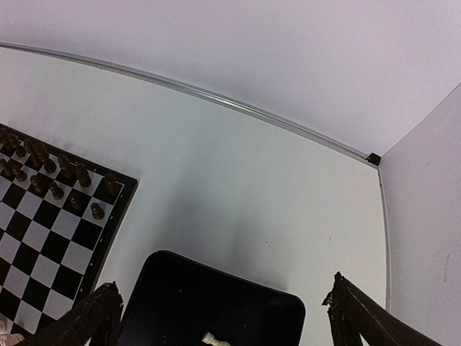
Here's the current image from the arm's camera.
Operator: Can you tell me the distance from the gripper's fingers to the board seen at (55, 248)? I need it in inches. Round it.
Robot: Around 10 in.
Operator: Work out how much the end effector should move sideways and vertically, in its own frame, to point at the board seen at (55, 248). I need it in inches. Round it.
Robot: 8 in left, 4 in down.
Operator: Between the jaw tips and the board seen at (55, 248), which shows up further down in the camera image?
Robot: The jaw tips.
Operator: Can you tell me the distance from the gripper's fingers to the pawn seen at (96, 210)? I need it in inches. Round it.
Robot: Around 9 in.
